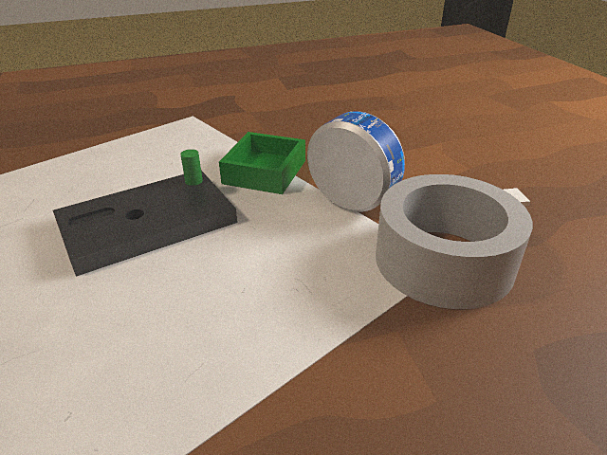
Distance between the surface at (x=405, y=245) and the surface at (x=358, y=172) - 3.9 in
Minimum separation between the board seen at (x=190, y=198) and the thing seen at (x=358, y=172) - 3.0 in
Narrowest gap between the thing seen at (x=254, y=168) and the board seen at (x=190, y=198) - 0.6 in
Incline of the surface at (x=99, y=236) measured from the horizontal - 0°
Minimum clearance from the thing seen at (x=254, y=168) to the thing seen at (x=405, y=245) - 4.4 in
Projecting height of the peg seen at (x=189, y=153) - 1.2 in
